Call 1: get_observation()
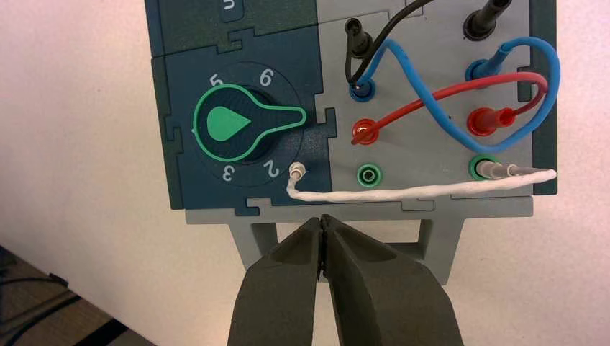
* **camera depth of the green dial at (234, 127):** 17 cm
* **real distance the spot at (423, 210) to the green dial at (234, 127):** 11 cm
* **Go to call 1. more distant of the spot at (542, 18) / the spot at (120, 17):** the spot at (120, 17)
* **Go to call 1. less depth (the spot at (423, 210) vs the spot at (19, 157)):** the spot at (423, 210)
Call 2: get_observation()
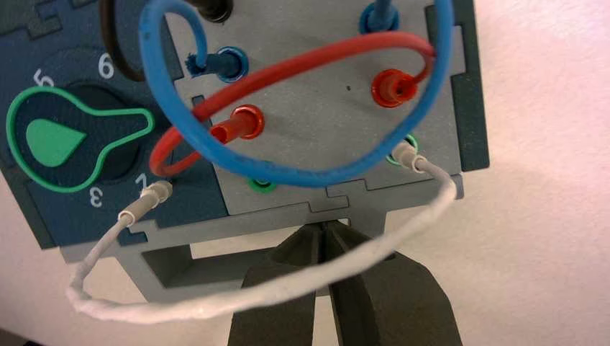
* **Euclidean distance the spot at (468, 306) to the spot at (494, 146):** 12 cm
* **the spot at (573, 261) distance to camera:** 21 cm
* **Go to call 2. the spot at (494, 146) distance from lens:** 19 cm
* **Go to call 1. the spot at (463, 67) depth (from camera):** 15 cm
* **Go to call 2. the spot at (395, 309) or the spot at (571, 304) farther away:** the spot at (571, 304)
